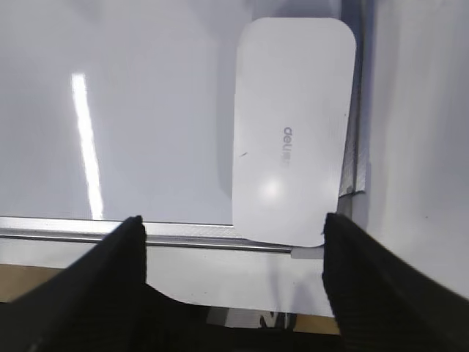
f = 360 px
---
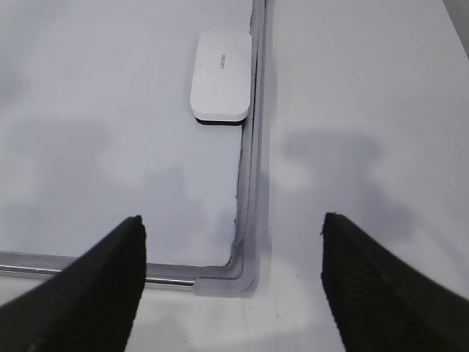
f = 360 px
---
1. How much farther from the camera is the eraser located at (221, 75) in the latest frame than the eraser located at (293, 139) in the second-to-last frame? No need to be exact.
175 mm
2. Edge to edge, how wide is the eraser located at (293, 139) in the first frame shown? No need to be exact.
63 mm
